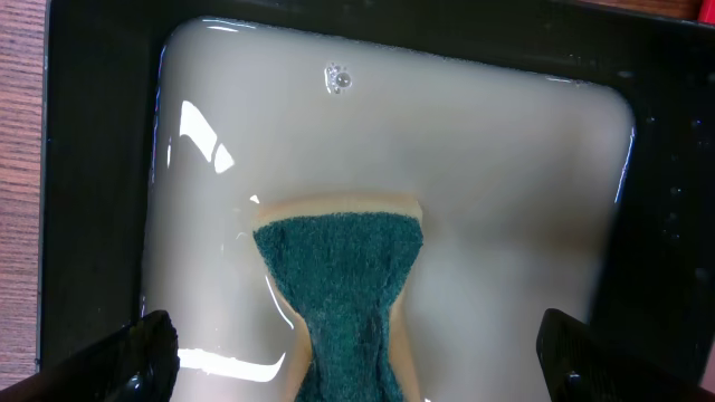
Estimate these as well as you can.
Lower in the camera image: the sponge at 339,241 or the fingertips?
The fingertips.
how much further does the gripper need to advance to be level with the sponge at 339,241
Roughly 0.021 m.
